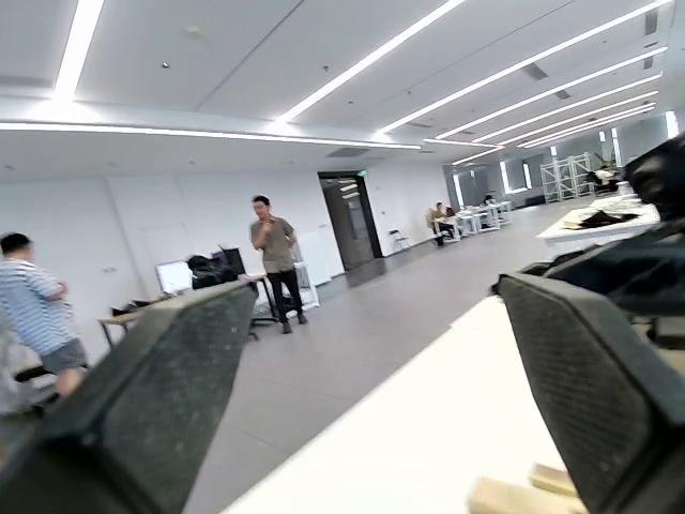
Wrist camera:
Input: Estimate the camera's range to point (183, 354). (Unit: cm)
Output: ~6.3 centimetres
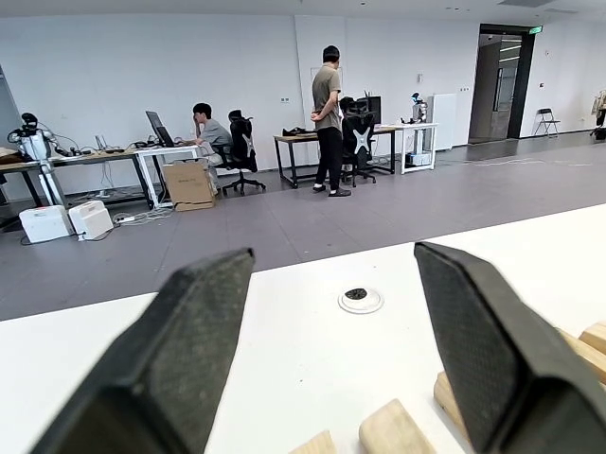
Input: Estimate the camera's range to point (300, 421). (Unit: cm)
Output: ~23.8 centimetres
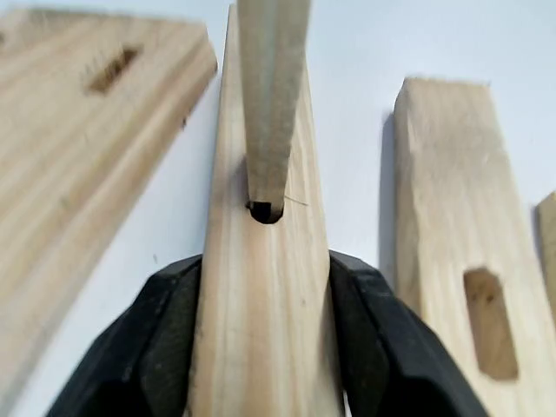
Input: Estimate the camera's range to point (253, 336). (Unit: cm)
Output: ~7.3 centimetres
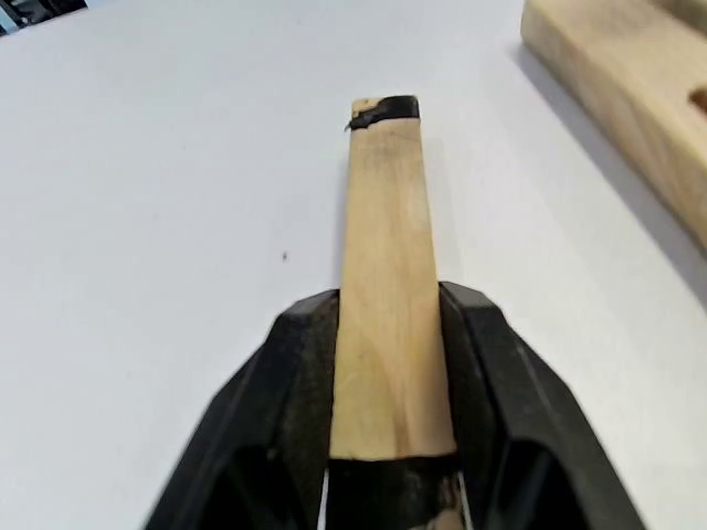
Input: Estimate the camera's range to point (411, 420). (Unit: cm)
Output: ~7.5 centimetres
